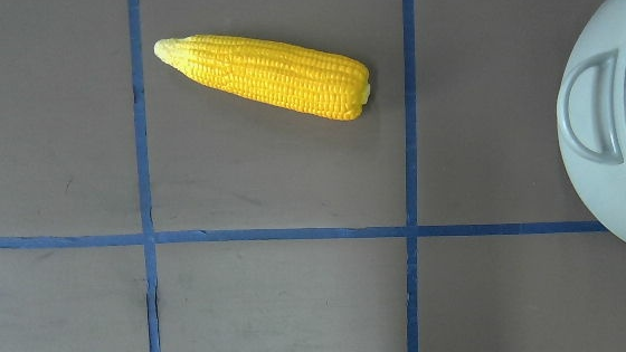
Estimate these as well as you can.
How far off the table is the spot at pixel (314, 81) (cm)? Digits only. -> 4.7
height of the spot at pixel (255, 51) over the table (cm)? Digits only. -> 4.2
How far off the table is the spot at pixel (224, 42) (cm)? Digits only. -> 3.8
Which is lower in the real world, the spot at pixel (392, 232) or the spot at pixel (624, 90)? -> spot at pixel (392, 232)
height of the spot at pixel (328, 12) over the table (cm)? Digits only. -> 0.0
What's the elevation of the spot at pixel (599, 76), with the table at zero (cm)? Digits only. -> 11.0
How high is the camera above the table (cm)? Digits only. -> 46.6
